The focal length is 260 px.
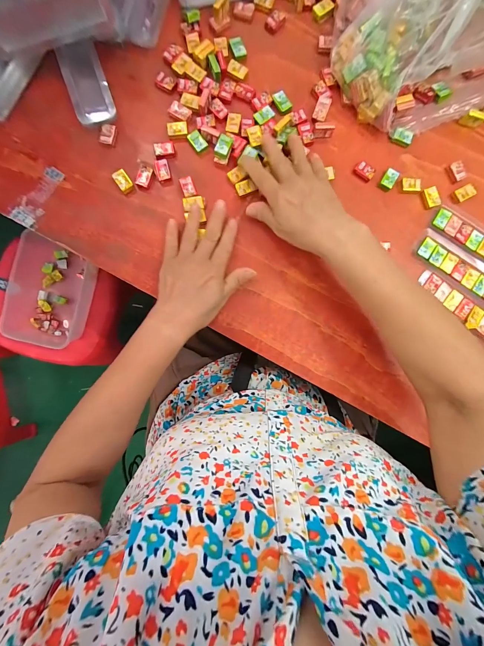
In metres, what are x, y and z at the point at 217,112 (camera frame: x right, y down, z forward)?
(-0.032, -0.271, 0.342)

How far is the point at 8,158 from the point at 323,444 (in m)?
0.50

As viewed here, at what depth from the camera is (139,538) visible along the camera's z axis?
0.502 ft

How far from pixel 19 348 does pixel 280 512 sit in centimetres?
68.4

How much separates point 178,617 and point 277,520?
75mm

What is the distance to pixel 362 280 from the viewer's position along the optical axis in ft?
0.87

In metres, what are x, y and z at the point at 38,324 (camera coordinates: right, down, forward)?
(-0.471, 0.003, 0.612)

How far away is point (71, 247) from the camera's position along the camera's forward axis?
33.7cm

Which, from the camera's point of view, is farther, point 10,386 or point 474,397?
point 10,386

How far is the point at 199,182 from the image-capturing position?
0.34 metres

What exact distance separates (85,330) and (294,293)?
52.2cm

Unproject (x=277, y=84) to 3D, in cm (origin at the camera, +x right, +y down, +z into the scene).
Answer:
(4.8, -31.7, 35.3)

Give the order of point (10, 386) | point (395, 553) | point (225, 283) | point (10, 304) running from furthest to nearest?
1. point (10, 386)
2. point (10, 304)
3. point (225, 283)
4. point (395, 553)

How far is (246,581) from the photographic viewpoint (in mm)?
146

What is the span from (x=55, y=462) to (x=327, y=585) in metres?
0.26

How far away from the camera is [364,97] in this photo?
0.33 meters

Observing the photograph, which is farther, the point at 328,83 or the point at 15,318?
the point at 15,318

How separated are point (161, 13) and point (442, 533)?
0.63 meters

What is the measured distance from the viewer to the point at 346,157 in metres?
0.35

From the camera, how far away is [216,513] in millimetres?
181

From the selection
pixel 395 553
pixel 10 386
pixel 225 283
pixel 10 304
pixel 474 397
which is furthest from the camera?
pixel 10 386

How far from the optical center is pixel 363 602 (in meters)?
0.14

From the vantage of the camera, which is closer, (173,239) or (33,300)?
(173,239)
